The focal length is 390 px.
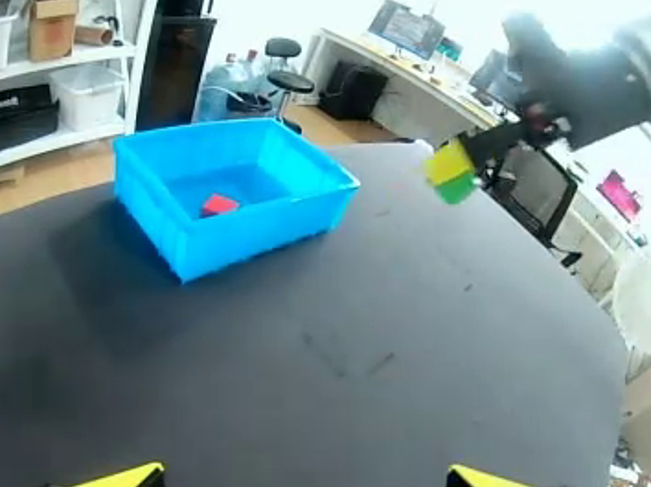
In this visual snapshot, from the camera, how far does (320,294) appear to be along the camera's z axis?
384 millimetres

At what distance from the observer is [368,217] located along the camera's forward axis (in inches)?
21.23

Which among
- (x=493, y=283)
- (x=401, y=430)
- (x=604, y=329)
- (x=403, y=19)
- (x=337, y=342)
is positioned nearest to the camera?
(x=401, y=430)

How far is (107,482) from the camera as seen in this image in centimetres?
8.1

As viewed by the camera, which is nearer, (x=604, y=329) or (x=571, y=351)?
(x=571, y=351)

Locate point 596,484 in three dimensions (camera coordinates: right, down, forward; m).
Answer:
(0.348, 0.269, 0.322)

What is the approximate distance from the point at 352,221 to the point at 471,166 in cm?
28.1

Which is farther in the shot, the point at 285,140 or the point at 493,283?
the point at 493,283

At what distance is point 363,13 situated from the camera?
270.9cm

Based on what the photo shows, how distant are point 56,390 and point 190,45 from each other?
1989mm

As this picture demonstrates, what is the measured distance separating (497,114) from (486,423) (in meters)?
2.654

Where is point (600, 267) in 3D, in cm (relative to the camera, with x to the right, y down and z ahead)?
(201.2, 5.1, 232.7)

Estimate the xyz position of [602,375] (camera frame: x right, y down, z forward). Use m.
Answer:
(0.475, 0.191, 0.506)

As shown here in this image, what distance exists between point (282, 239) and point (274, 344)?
131 mm

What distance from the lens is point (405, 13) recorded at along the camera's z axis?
8.679ft

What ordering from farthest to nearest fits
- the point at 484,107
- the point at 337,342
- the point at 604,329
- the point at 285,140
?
the point at 484,107 > the point at 604,329 > the point at 285,140 > the point at 337,342

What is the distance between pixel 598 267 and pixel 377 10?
2581 millimetres

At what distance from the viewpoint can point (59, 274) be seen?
0.946 feet

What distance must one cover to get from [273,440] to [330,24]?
9.730 ft

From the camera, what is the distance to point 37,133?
1.360 metres

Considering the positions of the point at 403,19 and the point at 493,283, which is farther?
the point at 403,19

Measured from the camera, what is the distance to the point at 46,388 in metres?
0.210

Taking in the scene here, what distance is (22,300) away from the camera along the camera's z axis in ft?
0.833
